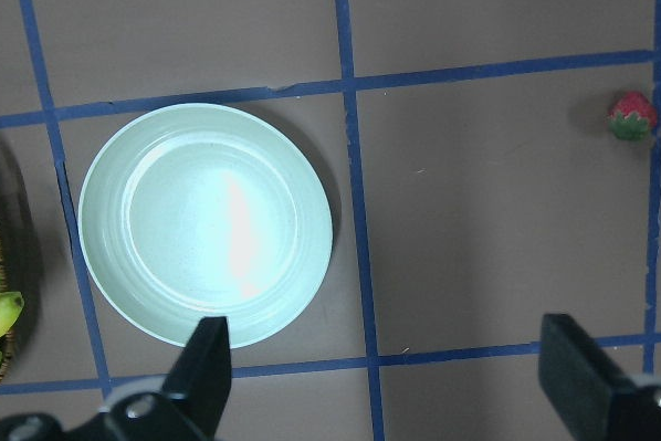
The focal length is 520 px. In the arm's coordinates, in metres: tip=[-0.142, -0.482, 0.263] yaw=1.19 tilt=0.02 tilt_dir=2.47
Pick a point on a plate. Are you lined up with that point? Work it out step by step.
Plate: pixel (203, 216)
Where the gripper would land: (367, 186)
Error right in the picture ≈ -0.133 m
Error up in the picture ≈ -0.023 m
Picture right, in the arm's axes = (cos(yaw), sin(yaw)) = (cos(1.19), sin(1.19)) = (0.372, 0.928)
Picture up, in the arm's axes = (-sin(yaw), cos(yaw)) = (-0.928, 0.372)
Move = error right · picture right + error up · picture up = -0.133 · (0.372, 0.928) + (-0.023) · (-0.928, 0.372) = (-0.028, -0.132) m
New position = tip + move = (-0.142, -0.482) + (-0.028, -0.132) = (-0.170, -0.614) m
Distance to move = √((-0.028)² + (-0.132)²) = 0.135 m
Lined up (within 0.02 m)? 0.135 ≥ 0.02, so no
